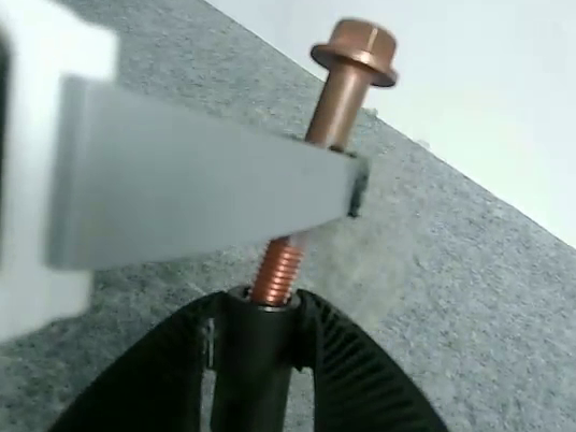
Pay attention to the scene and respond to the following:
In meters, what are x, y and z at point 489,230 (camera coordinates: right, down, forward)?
(0.167, 0.012, 0.404)

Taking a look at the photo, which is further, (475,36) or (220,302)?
(475,36)

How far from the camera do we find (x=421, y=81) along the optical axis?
465 millimetres

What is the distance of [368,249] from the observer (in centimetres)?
33.4

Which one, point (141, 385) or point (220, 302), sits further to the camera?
point (220, 302)

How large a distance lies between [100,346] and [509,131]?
1.237 ft

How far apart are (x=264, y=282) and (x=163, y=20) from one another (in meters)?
0.474

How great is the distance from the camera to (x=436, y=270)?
1.120 ft

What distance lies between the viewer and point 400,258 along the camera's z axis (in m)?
0.338

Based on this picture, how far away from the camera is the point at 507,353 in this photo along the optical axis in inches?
11.84

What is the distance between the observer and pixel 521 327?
0.324 m

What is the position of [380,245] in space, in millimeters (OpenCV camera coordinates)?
(66, 21, 342)

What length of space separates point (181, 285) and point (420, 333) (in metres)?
0.143

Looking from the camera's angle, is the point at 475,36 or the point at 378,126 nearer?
the point at 475,36

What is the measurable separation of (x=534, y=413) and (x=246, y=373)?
8.94 inches

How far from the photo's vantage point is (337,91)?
4.61 inches

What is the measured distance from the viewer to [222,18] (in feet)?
1.888

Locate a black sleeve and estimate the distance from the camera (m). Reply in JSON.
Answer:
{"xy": [252, 377], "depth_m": 0.114}
